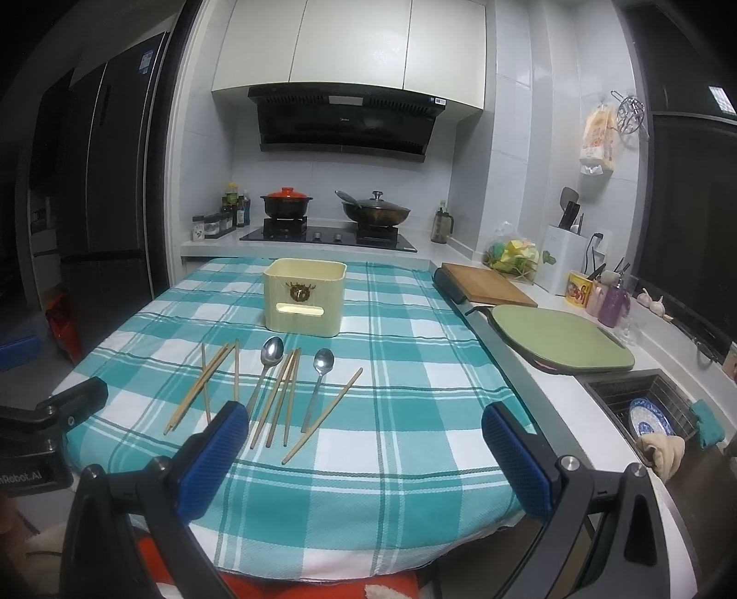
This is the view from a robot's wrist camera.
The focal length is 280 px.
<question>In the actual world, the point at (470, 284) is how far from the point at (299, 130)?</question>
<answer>About 1.122m.</answer>
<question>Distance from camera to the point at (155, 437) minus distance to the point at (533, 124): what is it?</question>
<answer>I'd say -0.571m.</answer>
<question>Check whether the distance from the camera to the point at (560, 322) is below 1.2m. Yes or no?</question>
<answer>yes</answer>
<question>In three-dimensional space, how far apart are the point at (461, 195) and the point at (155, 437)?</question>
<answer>approx 1.472m</answer>
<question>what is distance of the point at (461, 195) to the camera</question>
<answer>Close to 1.264m.</answer>
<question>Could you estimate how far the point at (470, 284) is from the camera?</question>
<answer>Around 0.748m.</answer>
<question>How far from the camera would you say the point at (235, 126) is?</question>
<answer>I'd estimate 1.197m.</answer>
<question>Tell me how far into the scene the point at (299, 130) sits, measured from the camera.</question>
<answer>Roughly 1.158m from the viewpoint.</answer>
